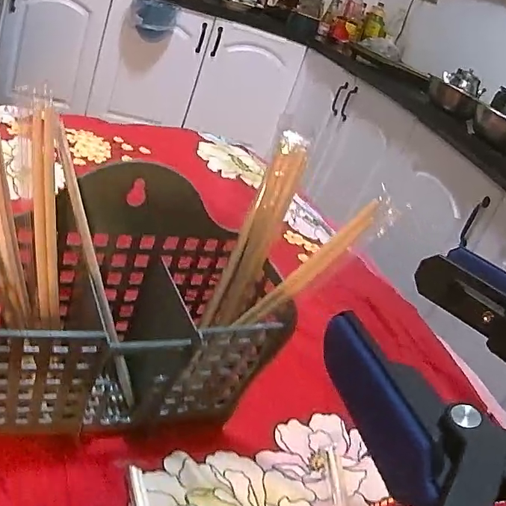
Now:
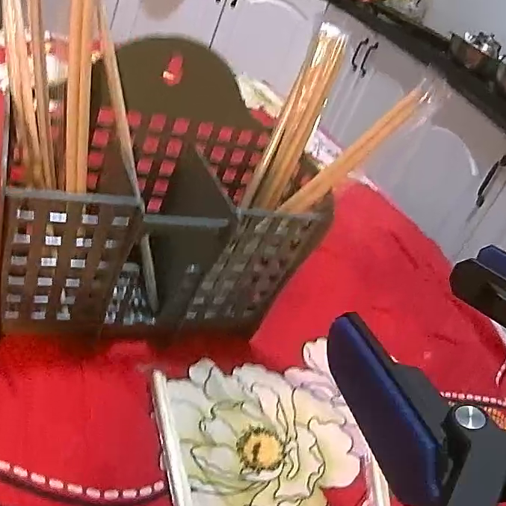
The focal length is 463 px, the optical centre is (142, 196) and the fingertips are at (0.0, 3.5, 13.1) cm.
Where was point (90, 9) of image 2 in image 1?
[50, 154]
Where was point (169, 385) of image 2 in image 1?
[145, 477]
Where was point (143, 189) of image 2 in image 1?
[114, 302]
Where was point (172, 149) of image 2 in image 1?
[140, 262]
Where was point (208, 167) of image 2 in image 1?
[174, 280]
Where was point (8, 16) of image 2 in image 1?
out of view
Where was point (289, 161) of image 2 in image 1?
[254, 266]
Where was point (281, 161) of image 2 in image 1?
[246, 265]
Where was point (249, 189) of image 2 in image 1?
[216, 294]
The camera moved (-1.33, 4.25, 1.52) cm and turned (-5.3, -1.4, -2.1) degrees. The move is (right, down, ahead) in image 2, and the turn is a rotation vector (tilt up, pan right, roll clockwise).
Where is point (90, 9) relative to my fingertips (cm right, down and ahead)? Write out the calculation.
Same point in image 1: (50, 154)
Lens distortion: too large to triangulate
Depth ≈ 19.7 cm
Right of the camera ≈ -2.4 cm
Down from the camera ≈ -8.5 cm
Offset = (right, down, depth) - fingertips = (-2.4, -8.5, 19.7) - (0.0, 3.5, 13.1) = (-2.4, -12.0, 6.6) cm
Would the fingertips close on that exact spot? no
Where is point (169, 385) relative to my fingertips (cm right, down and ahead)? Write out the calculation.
Same point in image 1: (145, 477)
Lens distortion: too large to triangulate
Depth ≈ 24.8 cm
Right of the camera ≈ 1.6 cm
Down from the camera ≈ 10.8 cm
Offset = (right, down, depth) - fingertips = (1.6, 10.8, 24.8) - (0.0, 3.5, 13.1) = (1.6, 7.3, 11.7) cm
Would the fingertips close on that exact spot? no
